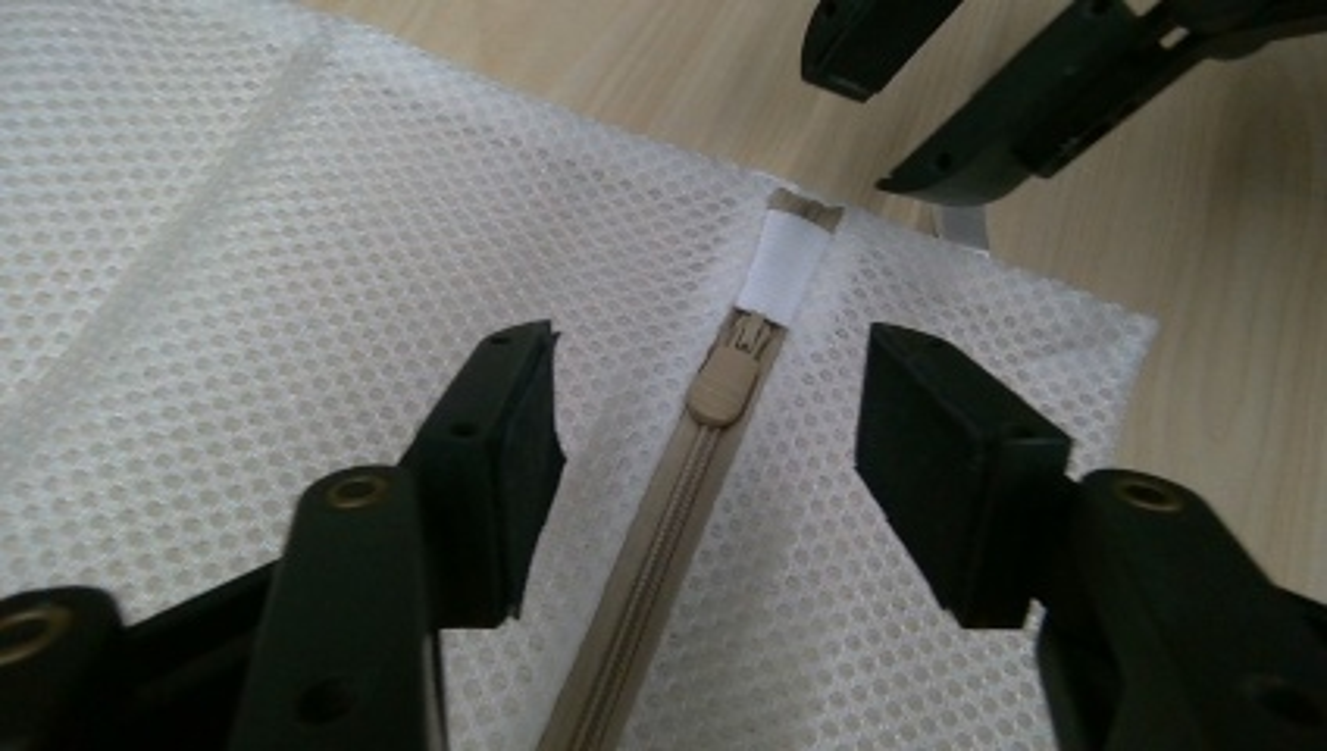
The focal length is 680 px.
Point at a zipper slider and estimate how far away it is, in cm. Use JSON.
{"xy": [721, 392], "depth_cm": 13.6}
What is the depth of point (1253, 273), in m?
0.167
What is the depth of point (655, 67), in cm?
16.8
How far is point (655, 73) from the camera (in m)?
0.168
